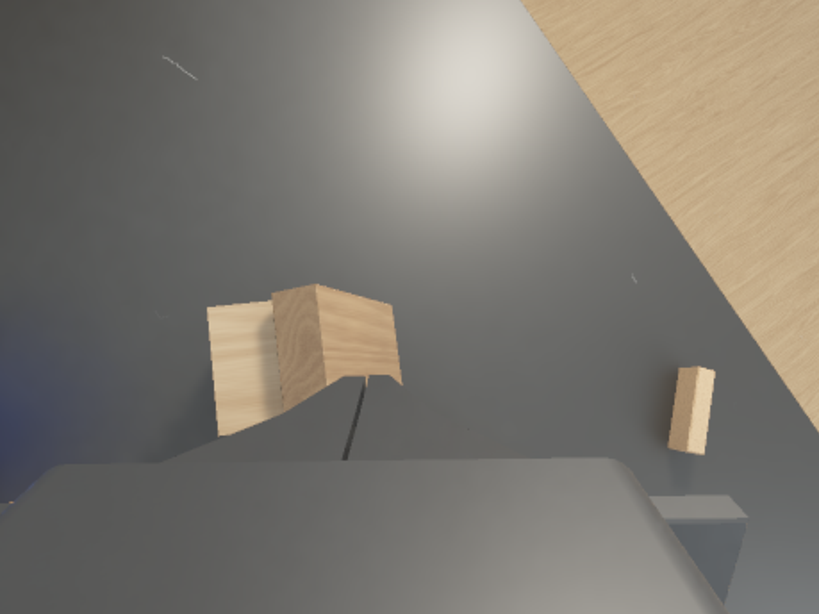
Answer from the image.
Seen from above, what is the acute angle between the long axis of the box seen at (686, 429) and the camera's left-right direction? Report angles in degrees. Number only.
77

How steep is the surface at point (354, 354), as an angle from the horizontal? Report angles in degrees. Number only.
63

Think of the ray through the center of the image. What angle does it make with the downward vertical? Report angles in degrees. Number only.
13

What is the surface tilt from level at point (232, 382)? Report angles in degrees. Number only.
0

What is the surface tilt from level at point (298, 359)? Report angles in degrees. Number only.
27

